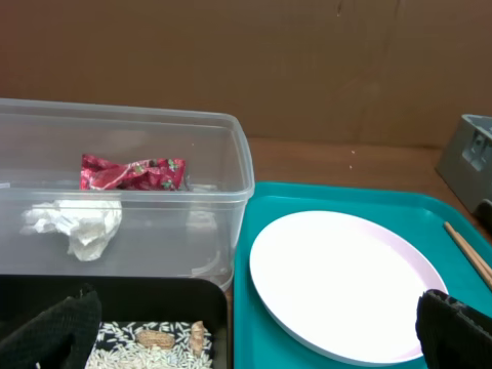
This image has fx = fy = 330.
Which is closest to the gripper fingers — the teal tray at pixel <413, 214> or the round plate at pixel <342, 276>?
the round plate
